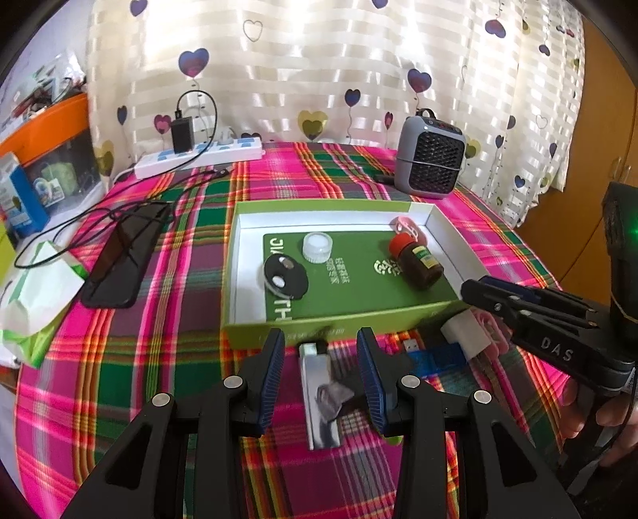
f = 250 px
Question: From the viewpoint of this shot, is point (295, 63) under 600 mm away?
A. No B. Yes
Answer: B

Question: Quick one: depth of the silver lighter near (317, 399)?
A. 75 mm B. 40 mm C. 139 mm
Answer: C

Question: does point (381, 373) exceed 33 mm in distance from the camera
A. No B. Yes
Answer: B

